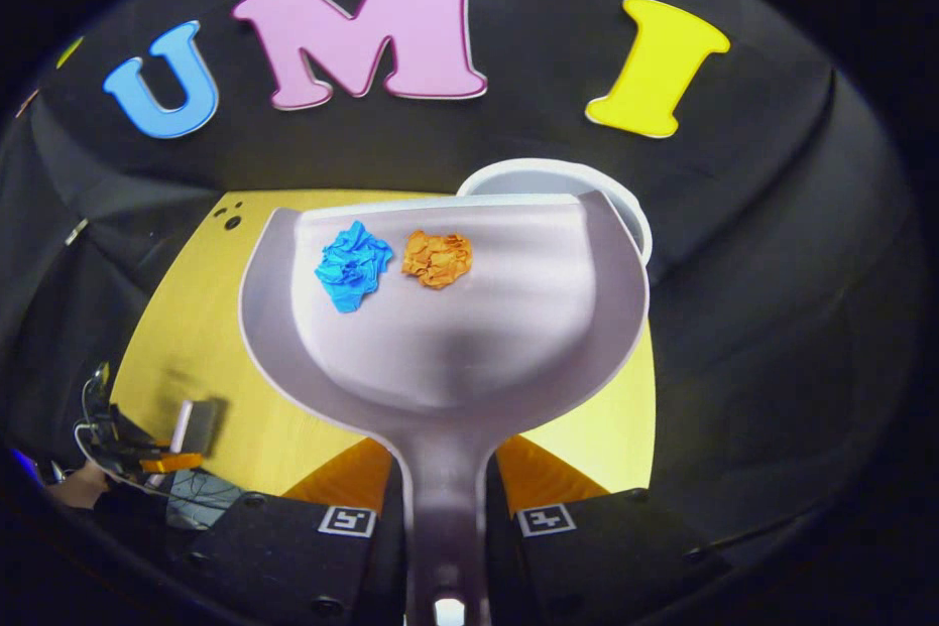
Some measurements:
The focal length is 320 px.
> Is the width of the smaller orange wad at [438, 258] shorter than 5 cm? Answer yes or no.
yes
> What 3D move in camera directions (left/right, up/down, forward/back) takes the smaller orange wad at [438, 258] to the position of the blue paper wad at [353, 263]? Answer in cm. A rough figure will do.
5 cm to the left; 0 cm down; 0 cm forward
